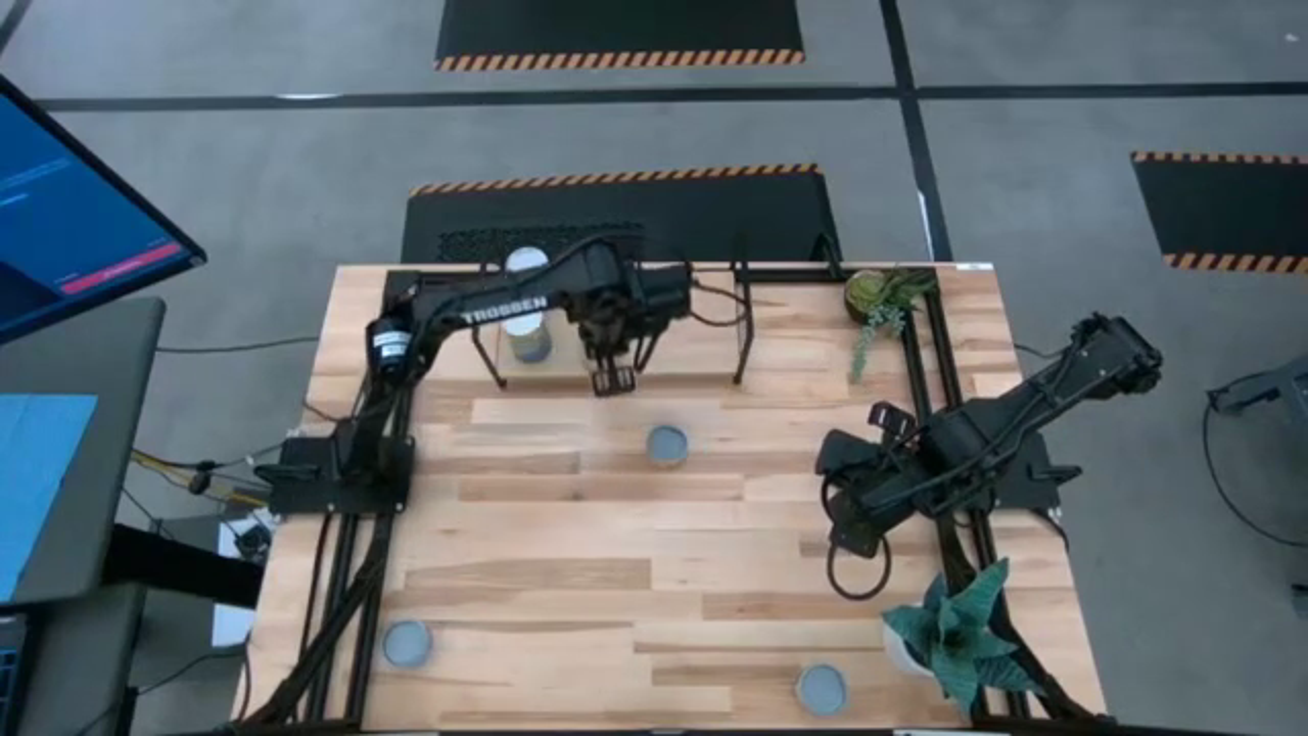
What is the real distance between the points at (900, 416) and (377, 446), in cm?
68.8
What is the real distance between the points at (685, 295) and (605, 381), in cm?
16.6
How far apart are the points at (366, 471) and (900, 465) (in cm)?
70.2
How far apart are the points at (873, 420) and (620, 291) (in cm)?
33.7
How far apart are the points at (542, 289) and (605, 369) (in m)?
0.191
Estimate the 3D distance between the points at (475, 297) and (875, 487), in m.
0.454
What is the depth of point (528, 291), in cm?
69.9
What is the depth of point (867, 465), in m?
0.722
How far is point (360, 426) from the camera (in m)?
0.837
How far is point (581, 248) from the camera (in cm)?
71.5
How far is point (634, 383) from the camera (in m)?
0.865
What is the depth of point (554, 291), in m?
0.699
